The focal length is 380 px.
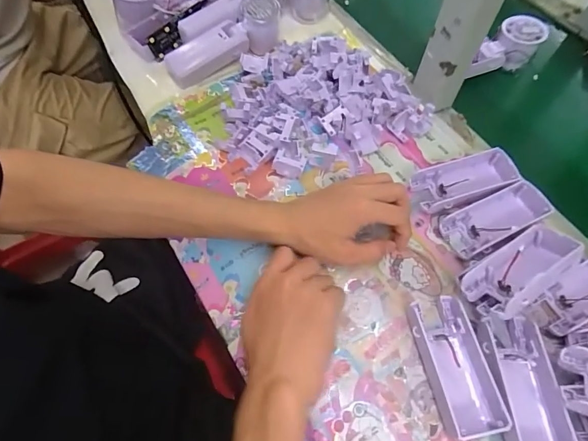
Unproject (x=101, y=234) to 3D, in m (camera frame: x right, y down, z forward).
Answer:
(-0.170, 0.012, 0.337)

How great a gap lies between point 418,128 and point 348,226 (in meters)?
0.17

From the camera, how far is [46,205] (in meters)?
0.30

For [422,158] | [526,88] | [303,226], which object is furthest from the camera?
[526,88]

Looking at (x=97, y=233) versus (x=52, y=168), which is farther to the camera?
(x=97, y=233)

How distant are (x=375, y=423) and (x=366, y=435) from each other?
0.01 meters

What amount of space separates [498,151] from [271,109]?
0.865 ft

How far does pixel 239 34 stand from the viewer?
0.50 metres

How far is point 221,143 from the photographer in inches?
17.65

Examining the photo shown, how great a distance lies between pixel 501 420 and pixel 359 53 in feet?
1.38

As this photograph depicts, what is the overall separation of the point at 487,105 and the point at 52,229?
72.6 cm

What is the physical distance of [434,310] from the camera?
0.37 metres

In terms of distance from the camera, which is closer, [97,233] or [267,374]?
[267,374]

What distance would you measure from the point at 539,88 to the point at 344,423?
0.66 meters

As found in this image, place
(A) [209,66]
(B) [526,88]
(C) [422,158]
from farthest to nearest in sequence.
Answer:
(B) [526,88] > (A) [209,66] > (C) [422,158]

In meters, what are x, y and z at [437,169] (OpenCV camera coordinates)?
(0.154, -0.055, 0.413)

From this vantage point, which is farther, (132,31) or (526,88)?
(526,88)

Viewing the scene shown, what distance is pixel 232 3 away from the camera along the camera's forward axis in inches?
20.20

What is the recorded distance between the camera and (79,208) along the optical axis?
31.0 centimetres

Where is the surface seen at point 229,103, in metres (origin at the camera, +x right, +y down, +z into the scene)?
(-0.082, -0.149, 0.482)

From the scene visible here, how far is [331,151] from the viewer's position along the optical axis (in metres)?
0.41

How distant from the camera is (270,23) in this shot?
0.50 metres

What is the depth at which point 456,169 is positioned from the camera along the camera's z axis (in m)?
0.43
